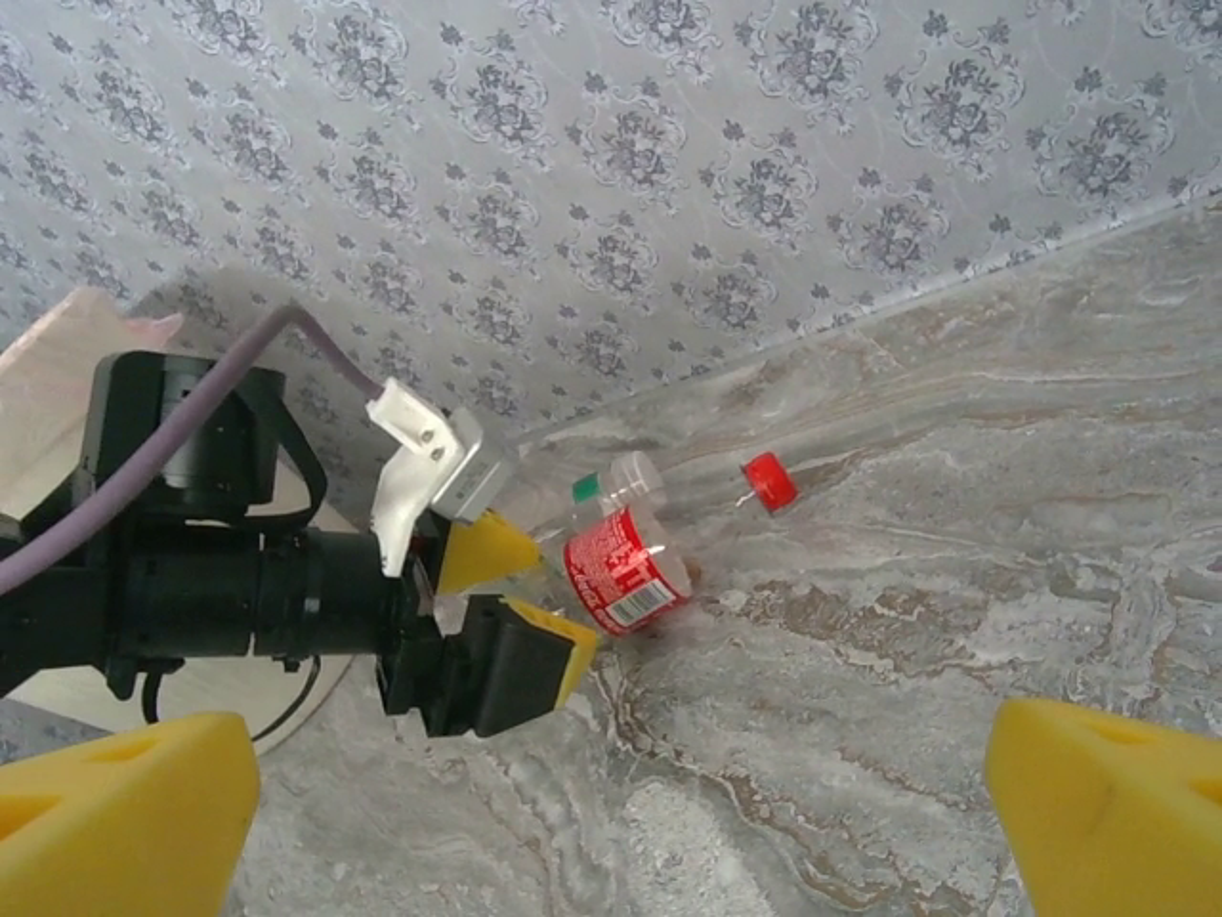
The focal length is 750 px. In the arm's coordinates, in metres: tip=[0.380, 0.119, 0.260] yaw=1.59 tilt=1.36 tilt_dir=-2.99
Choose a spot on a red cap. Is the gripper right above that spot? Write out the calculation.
Red cap: pixel (770, 484)
Where the gripper would land: below the picture
Error right in the picture ≈ -0.027 m
Error up in the picture ≈ 0.242 m
Picture right, in the arm's axes = (cos(yaw), sin(yaw)) = (cos(1.59), sin(1.59)) = (-0.019, 1.000)
Picture up, in the arm's axes = (-sin(yaw), cos(yaw)) = (-1.000, -0.019)
Move = error right × picture right + error up × picture up = -0.027 × (-0.019, 1.000) + 0.242 × (-1.000, -0.019) = (-0.241, -0.032) m
New position = tip + move = (0.380, 0.119) + (-0.241, -0.032) = (0.139, 0.087) m
Distance to move = √((-0.241)² + (-0.032)²) = 0.243 m
Lined up (within 0.02 m)? 0.243 ≥ 0.02, so no
